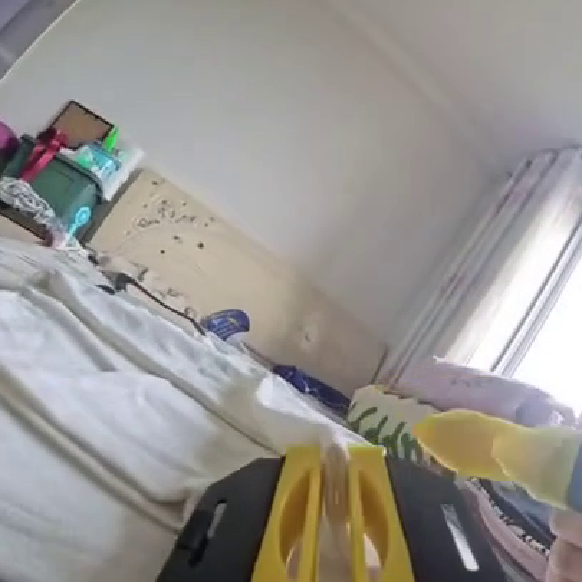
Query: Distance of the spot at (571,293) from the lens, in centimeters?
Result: Approximately 271.1 cm.
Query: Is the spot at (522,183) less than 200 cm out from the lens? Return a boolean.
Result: False
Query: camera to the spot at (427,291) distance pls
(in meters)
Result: Approximately 3.495 m.
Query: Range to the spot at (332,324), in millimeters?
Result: Approximately 3393 mm.
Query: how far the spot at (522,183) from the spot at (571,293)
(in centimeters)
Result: Approximately 114.3 cm.
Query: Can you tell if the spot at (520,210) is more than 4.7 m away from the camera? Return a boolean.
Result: False
